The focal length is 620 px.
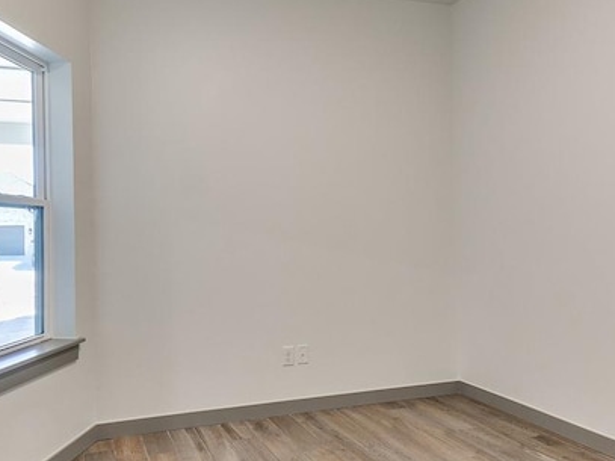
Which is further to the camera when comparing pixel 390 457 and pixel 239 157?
pixel 239 157

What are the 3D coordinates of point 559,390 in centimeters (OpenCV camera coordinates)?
(137, 87, 328)

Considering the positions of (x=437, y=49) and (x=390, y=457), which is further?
(x=437, y=49)

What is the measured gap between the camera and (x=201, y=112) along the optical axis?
3683 mm

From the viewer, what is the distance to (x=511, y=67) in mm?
3646

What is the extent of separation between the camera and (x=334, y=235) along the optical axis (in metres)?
3.94

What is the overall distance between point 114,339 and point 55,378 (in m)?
0.52

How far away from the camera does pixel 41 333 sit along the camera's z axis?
3.19 metres

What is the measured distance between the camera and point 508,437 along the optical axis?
326 cm

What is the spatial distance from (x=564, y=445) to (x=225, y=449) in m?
1.75

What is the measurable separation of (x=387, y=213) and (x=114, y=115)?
5.83ft

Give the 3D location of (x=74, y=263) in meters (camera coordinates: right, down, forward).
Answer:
(-1.19, 0.17, 3.24)

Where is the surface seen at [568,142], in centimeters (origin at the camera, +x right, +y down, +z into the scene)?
(138, -46, 320)

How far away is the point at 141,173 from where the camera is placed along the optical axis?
3.57 meters

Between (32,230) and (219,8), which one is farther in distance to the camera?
(219,8)

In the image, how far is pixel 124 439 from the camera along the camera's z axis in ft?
11.3

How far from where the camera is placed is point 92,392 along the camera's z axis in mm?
3424

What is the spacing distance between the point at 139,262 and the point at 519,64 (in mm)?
2482

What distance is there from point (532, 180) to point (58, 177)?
8.44ft

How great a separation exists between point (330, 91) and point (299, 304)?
1.36 meters

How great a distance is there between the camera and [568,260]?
3206 millimetres
